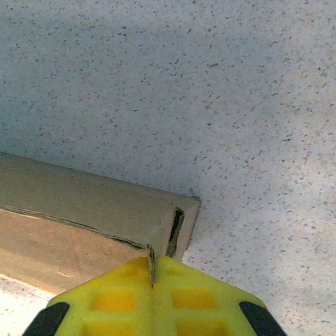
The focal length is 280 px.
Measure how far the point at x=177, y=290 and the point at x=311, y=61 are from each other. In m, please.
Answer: 0.273 m
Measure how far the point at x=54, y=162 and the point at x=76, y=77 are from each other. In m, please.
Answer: 0.099 m
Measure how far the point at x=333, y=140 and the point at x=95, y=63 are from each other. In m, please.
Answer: 0.252 m
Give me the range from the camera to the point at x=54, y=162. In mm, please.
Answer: 295 mm
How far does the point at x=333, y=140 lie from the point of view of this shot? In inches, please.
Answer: 10.2 in
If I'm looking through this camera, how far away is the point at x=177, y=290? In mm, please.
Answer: 71 mm
